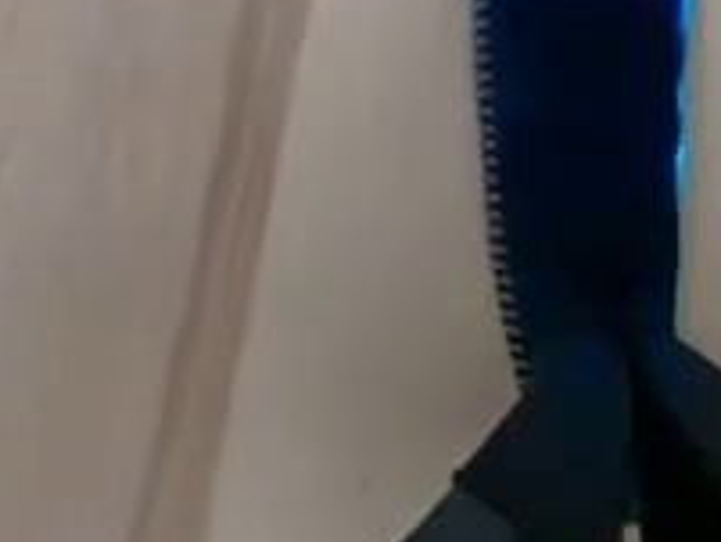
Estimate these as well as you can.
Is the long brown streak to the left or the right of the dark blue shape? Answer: The brown streak is to the left of the dark blue shape.
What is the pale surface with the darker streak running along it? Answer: It looks like a light wooden surface.
What distance is the surface at [331, 188] from the camera at, in centimetres? Answer: 10.9
Estimate how far from the lens the surface at [288, 227] is. (in centimetres) Answer: 11.0
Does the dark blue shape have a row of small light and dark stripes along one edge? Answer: Yes, along its left edge.
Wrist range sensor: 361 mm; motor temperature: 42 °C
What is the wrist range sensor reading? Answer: 361 mm
Say the depth of the spot at [579, 95]. (in centimetres) Answer: 10.2
Please give distance of the spot at [579, 95] from the surface at [288, 227]. (in centimetres) Answer: 2.9
